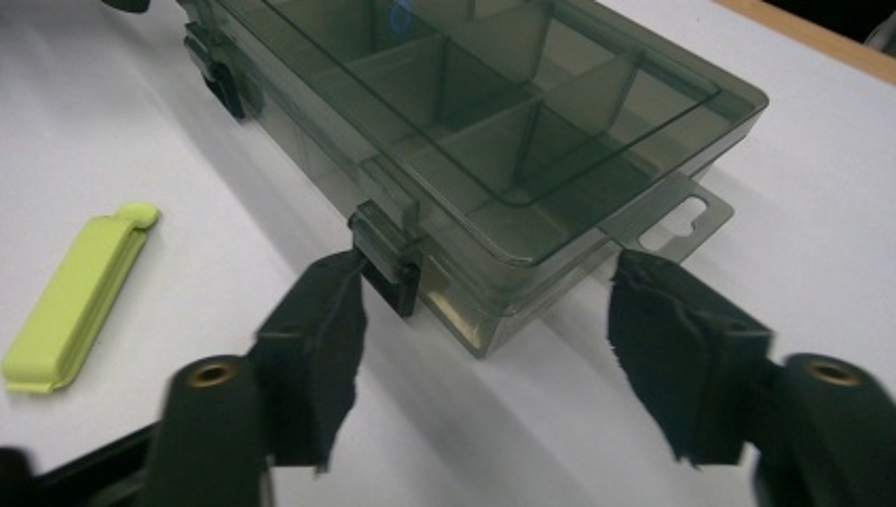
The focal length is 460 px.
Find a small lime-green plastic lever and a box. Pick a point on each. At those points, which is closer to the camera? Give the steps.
Small lime-green plastic lever: at (45, 358), depth: about 11.8 cm
Box: at (506, 127), depth: about 14.7 cm
Compare the depths: 11.8 < 14.7
Answer: small lime-green plastic lever
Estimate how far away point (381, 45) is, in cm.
20.6
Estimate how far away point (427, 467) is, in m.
0.120
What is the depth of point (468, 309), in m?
0.123
